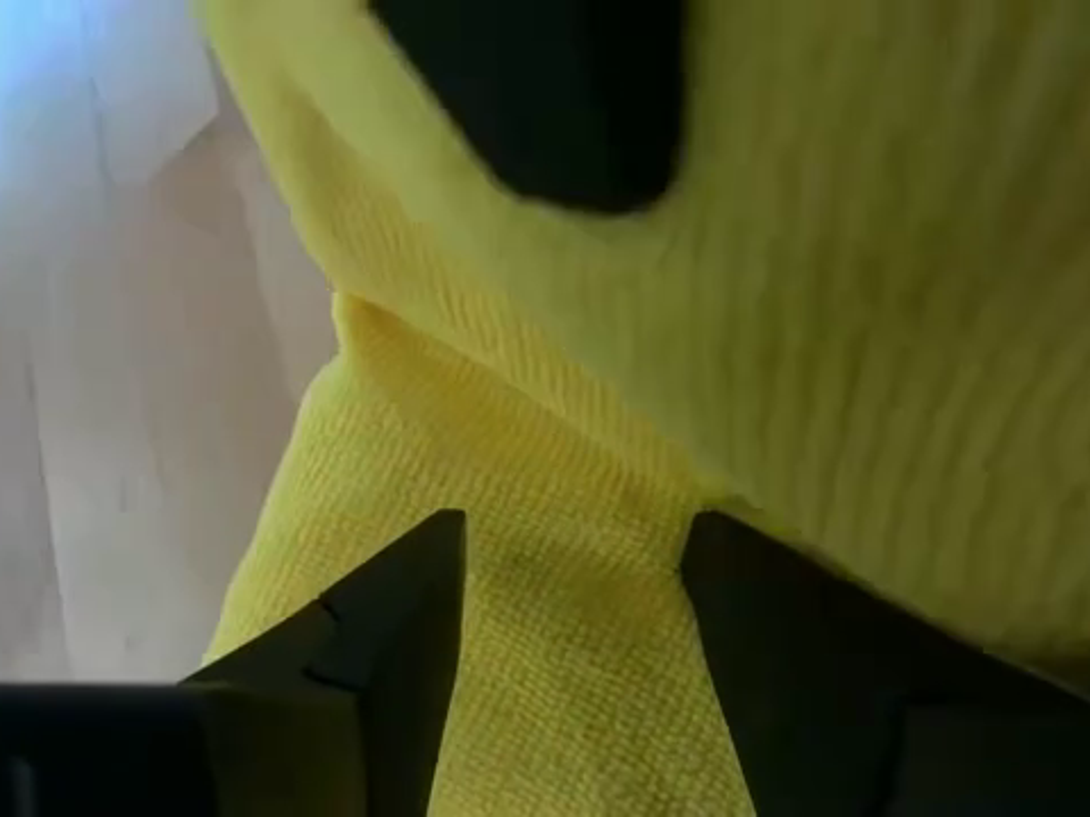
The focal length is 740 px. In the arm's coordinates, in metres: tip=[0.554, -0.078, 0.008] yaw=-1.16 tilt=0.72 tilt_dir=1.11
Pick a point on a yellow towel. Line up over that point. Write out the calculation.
Yellow towel: pixel (566, 659)
Where the gripper would land: (609, 543)
Error right in the picture: about -0.006 m
Error up in the picture: about -0.018 m
Picture right, in the arm's axes = (cos(yaw), sin(yaw)) = (cos(-1.16), sin(-1.16)) = (0.399, -0.917)
Picture up, in the arm's axes = (-sin(yaw), cos(yaw)) = (0.917, 0.399)
Move = error right * picture right + error up * picture up = -0.006 * (0.399, -0.917) + (-0.018) * (0.917, 0.399) = (-0.019, -0.002) m
Goal = tip + move = (0.554, -0.078) + (-0.019, -0.002) = (0.535, -0.080) m
Length of the move = sqrt((-0.019)^2 + (-0.002)^2) = 0.019 m
Already lined up (within 0.02 m)? 0.019 < 0.02, so yes
